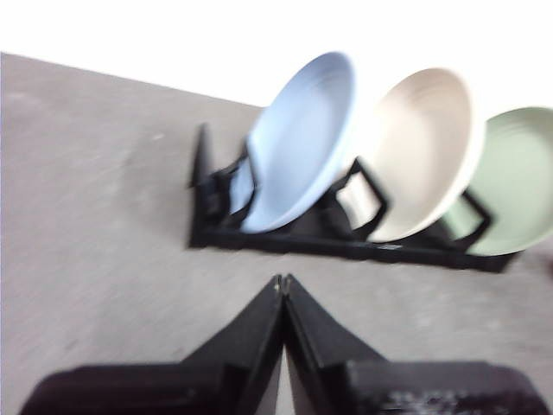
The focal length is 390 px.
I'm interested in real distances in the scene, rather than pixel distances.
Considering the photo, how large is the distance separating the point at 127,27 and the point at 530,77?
779 millimetres

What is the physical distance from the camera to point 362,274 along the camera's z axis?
16.72 inches

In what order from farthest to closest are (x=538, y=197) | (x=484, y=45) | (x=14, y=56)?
1. (x=484, y=45)
2. (x=14, y=56)
3. (x=538, y=197)

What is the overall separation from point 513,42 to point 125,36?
71.1 centimetres

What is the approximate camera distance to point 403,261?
0.460m

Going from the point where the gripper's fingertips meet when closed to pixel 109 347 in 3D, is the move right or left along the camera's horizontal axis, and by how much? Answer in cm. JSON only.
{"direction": "left", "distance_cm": 12.5}

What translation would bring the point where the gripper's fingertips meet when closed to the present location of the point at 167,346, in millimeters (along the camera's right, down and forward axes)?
(-88, 74, 172)

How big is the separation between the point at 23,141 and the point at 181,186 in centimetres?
18.2

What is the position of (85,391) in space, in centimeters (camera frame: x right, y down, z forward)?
(-2.7, 2.5, 5.3)

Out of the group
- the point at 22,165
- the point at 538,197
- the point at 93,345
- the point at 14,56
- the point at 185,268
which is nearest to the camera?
the point at 93,345

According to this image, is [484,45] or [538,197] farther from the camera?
[484,45]

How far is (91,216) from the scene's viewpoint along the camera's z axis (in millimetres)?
382

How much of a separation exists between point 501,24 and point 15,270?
84.4 cm

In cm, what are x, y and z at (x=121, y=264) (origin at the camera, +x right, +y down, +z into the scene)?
(-14.1, 5.0, 34.4)

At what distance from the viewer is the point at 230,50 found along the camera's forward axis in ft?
2.242

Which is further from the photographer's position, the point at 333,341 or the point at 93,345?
the point at 93,345

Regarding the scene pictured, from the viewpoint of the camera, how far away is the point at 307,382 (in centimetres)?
8.5

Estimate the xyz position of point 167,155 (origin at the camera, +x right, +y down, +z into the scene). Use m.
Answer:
(-0.151, -0.069, 0.512)

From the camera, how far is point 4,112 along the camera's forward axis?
484 millimetres

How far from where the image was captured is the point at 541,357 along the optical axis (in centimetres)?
39.3

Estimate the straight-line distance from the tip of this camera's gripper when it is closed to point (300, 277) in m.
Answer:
0.275

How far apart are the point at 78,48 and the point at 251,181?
45.9 centimetres

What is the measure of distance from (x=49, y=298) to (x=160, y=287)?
81mm

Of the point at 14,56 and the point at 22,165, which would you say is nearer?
the point at 22,165

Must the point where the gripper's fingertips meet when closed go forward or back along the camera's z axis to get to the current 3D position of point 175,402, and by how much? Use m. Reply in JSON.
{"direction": "back", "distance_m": 0.071}

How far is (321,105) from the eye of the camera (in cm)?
41.8

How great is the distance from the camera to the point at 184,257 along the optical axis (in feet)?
1.226
